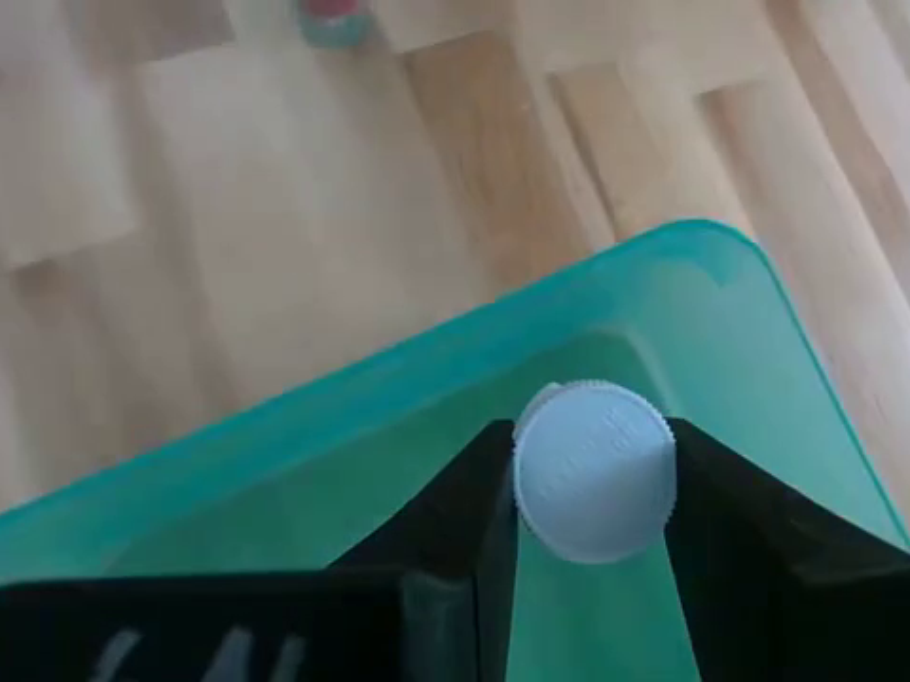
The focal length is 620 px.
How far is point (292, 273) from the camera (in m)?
0.179
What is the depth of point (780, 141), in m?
0.214
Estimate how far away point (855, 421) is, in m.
0.202
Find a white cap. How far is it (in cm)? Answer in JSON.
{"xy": [594, 470], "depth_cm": 9.0}
